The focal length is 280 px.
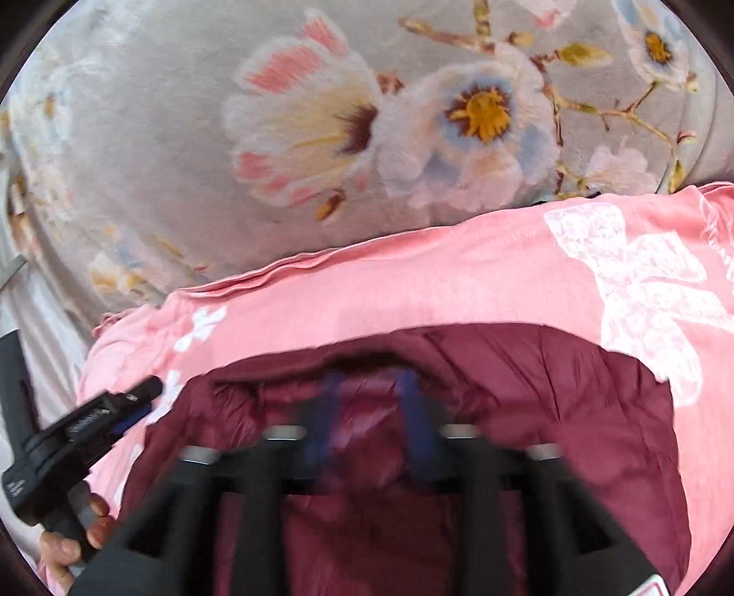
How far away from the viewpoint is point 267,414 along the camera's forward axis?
0.792 ft

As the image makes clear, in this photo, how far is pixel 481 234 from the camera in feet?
1.021

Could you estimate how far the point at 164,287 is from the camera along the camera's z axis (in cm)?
47.0

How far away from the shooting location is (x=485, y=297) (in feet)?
0.811

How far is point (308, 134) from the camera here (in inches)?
9.05

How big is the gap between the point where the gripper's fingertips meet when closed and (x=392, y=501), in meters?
0.079

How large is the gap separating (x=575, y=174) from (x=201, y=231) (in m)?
0.512

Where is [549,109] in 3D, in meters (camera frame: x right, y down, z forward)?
(0.196, -0.215, 0.204)

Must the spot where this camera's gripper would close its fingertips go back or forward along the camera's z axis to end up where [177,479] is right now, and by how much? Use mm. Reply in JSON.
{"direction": "back", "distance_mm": 78}

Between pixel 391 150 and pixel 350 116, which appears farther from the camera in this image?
pixel 391 150

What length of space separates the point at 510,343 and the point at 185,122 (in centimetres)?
36.7

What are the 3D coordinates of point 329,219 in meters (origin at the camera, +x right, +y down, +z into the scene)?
(-0.047, -0.106, 0.328)

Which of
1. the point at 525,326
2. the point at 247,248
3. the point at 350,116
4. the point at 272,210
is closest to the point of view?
the point at 525,326

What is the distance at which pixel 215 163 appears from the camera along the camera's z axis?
24.9cm

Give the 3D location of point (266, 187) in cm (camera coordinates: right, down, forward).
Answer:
(-11.3, -13.4, 28.1)

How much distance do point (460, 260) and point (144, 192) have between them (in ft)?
1.400

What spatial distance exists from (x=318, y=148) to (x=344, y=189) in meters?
0.057

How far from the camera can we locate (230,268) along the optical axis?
1.367 feet

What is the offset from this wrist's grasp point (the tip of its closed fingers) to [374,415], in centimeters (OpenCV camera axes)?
(0.3, 4.3, 7.1)

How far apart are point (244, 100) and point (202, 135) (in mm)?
65

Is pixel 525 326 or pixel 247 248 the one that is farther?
pixel 247 248

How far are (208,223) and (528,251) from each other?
396mm

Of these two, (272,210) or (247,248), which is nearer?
(272,210)

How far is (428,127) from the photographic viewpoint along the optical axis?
0.229 metres

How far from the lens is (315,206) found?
307 mm

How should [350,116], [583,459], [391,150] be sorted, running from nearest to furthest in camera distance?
[583,459] → [350,116] → [391,150]

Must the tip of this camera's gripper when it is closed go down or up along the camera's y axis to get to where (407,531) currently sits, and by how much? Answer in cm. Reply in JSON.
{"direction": "down", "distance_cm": 8.8}
